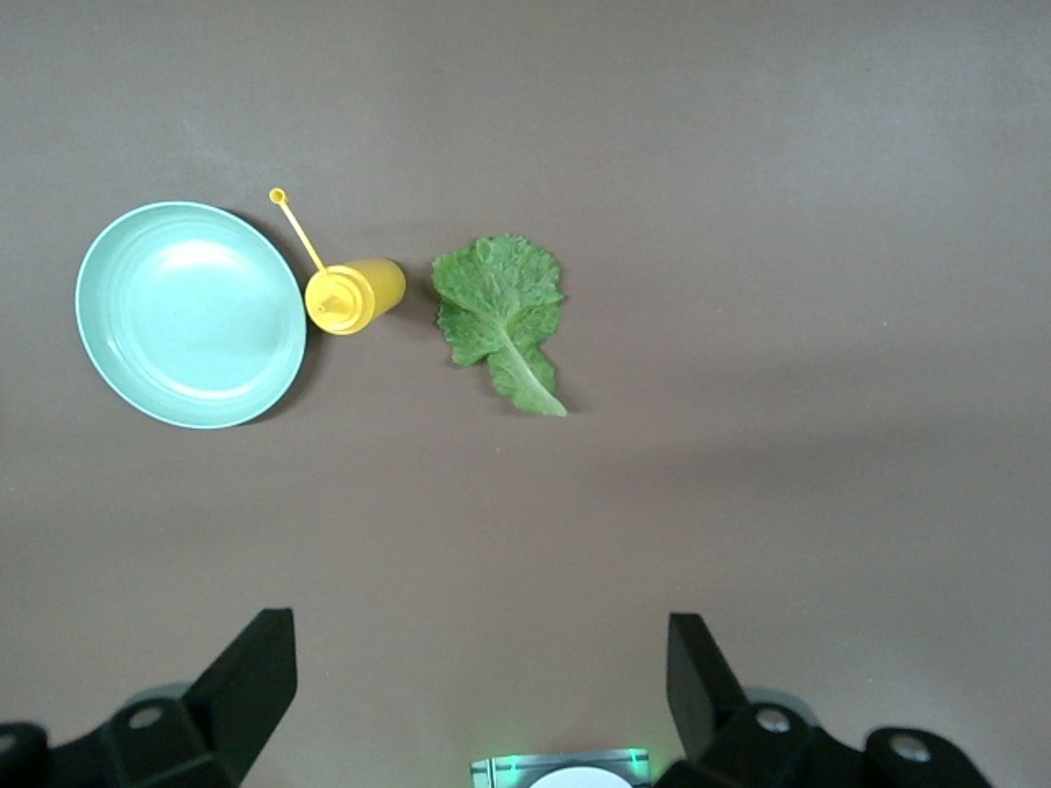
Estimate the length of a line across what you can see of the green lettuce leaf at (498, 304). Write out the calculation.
Actual span ≈ 13.8 cm
Opposite edges: (496, 237), (501, 393)
Span in the image = sqrt((501 - 496)^2 + (393 - 237)^2) = 156 px
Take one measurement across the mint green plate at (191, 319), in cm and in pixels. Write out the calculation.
Actual span ≈ 19.7 cm
Opposite edges: (190, 204), (190, 427)
Span in the image = 427 - 204 = 223 px
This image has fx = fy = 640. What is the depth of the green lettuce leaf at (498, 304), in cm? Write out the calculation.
Depth = focal length * actual span / span in the image = 640 * 13.8 / 156 = 56.6 cm
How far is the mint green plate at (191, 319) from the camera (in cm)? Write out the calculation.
Depth = focal length * actual span / span in the image = 640 * 19.7 / 223 = 56.5 cm
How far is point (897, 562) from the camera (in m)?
0.650
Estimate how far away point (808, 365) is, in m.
0.597
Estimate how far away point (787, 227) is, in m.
0.565
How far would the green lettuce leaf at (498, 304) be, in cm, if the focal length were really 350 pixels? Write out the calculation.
Depth = focal length * actual span / span in the image = 350 * 13.8 / 156 = 31.0 cm
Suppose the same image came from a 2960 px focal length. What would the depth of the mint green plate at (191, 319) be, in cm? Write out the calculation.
Depth = focal length * actual span / span in the image = 2960 * 19.7 / 223 = 261.5 cm
